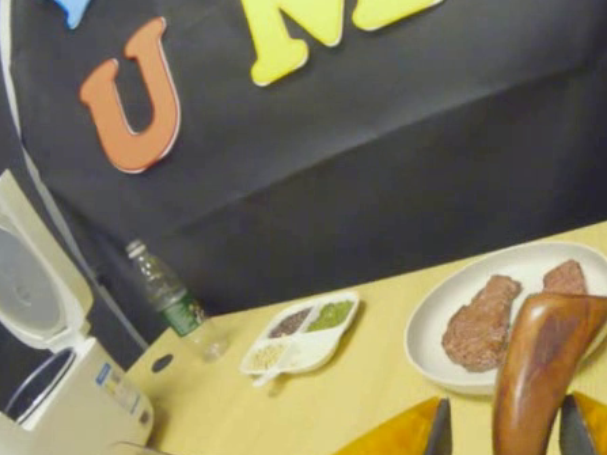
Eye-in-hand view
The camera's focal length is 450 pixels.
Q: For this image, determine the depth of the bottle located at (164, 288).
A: 64.3 centimetres.
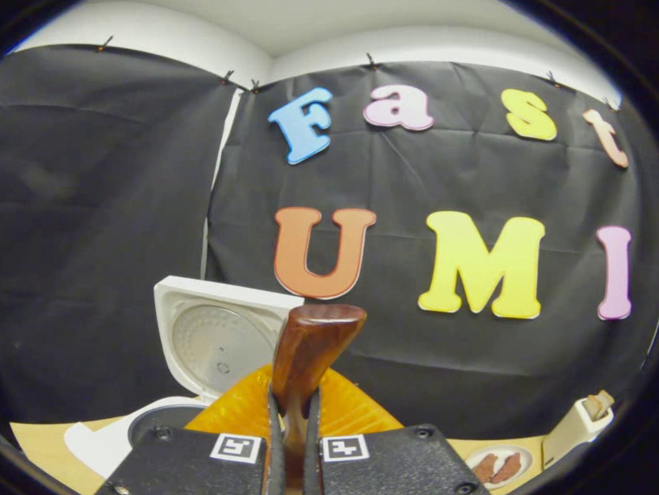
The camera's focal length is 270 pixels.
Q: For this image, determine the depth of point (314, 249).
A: 80.1 centimetres.
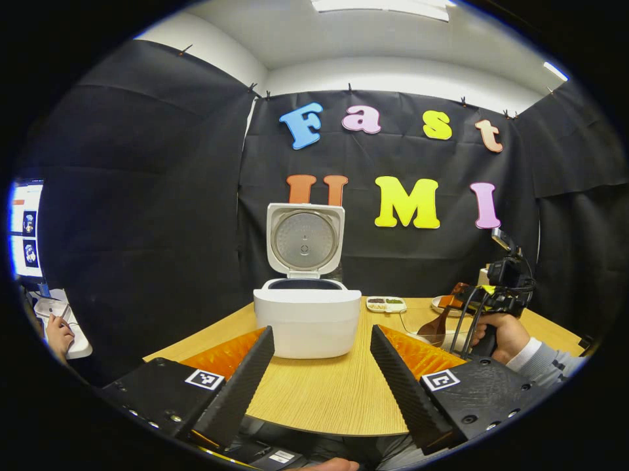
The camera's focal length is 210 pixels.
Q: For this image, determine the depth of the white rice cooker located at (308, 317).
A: 35.9 centimetres.
